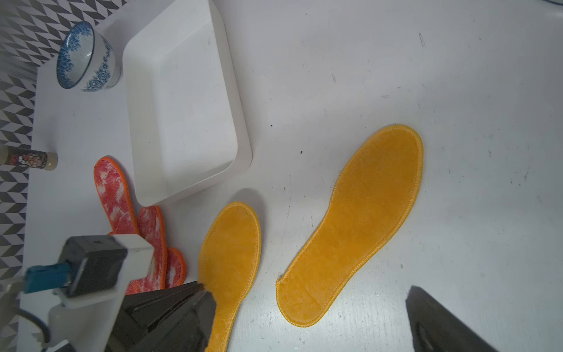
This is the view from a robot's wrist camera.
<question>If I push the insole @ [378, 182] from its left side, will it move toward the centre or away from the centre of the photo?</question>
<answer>Away from the centre</answer>
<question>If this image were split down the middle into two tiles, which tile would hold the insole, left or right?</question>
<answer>Right</answer>
